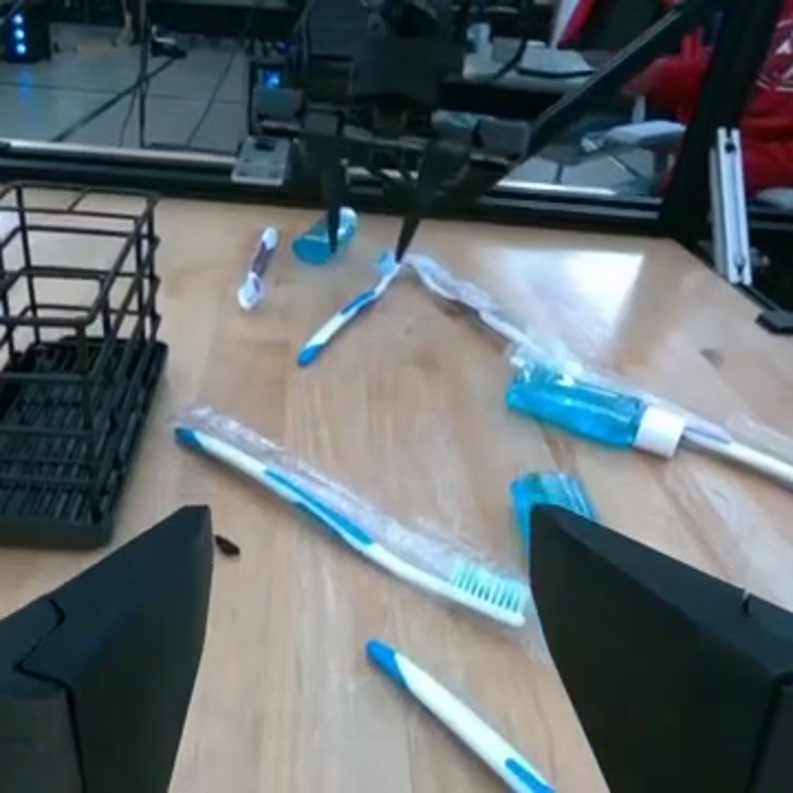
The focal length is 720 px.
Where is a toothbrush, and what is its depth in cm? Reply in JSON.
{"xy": [408, 675], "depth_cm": 24.0}
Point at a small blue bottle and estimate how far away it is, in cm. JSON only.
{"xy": [593, 410], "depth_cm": 37.8}
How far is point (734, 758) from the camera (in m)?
0.062
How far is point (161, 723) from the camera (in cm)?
8.2
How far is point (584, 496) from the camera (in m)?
0.317
